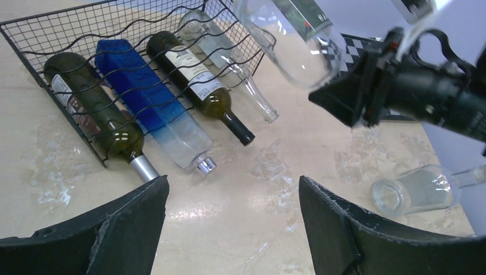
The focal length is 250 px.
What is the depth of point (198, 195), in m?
0.47
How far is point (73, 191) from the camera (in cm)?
40.3
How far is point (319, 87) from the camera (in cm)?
32.4
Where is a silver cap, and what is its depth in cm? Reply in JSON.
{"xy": [206, 165], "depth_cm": 43.1}
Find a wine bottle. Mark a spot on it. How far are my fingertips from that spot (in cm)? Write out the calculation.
Where the fingertips would meet: at (233, 180), depth ≈ 14.8 cm
Wine bottle: at (196, 24), depth ≈ 50.7 cm
Forward = object depth - fingertip depth = 50.7 - 14.8 = 35.9 cm
Right of the fingertips ≈ -9.6 cm
Down from the fingertips ≈ -26.3 cm
Distance = √(forward² + right² + down²) = √(35.9² + (-9.6)² + (-26.3)²) = 45.5 cm
